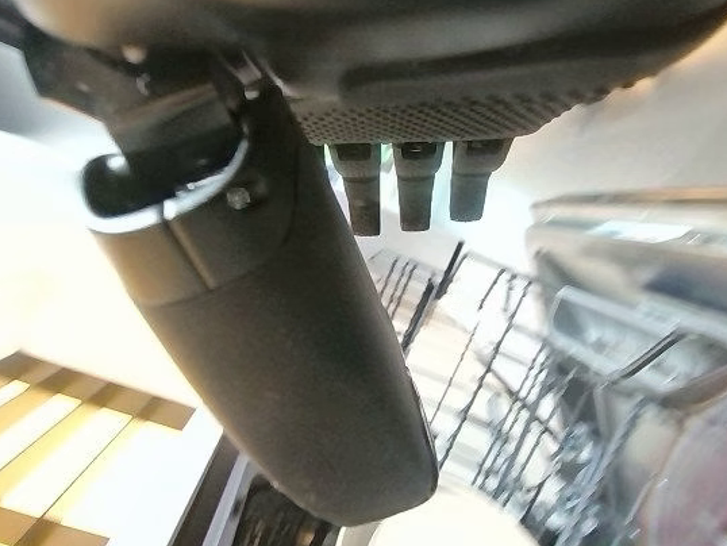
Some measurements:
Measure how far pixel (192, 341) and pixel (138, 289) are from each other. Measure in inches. 0.4
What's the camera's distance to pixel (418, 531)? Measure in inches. 13.7
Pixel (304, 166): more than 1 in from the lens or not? yes
